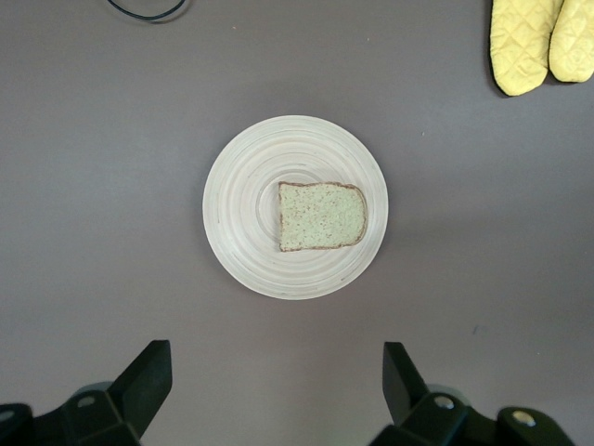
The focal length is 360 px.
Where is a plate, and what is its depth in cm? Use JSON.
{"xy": [293, 149], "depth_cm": 59.3}
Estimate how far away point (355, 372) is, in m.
0.674
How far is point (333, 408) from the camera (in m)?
0.681
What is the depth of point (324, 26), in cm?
58.6
